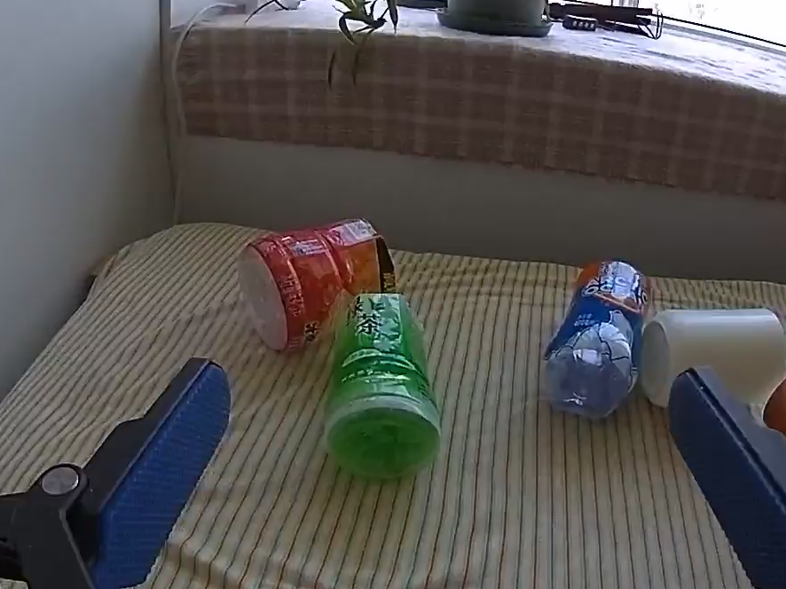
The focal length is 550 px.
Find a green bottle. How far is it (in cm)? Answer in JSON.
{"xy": [381, 388], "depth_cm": 27.8}
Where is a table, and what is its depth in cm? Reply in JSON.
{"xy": [530, 541], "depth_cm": 25.5}
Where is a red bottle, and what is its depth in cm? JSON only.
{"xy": [310, 283], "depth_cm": 35.1}
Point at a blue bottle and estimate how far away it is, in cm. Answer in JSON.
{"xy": [597, 341], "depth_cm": 32.2}
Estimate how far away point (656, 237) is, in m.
0.603
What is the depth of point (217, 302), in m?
0.417
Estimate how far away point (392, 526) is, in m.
0.259
